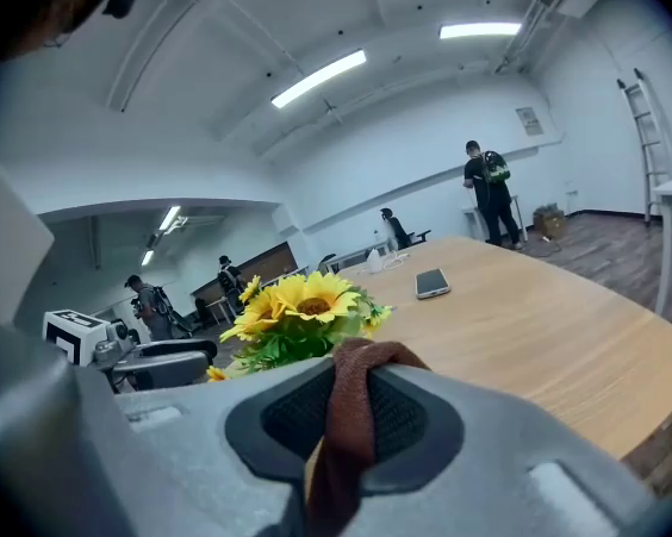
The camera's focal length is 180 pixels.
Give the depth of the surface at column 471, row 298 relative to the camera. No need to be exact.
0.3 meters.
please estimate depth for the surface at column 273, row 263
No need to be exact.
4.2 meters.
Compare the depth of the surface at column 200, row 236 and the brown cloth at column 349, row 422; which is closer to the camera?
The brown cloth at column 349, row 422.
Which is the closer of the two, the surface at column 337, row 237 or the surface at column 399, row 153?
The surface at column 399, row 153.
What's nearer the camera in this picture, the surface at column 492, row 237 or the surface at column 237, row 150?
The surface at column 492, row 237.
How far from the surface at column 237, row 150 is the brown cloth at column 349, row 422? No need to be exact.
3.7 meters.
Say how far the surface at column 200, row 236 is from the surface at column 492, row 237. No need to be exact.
6.7 meters.
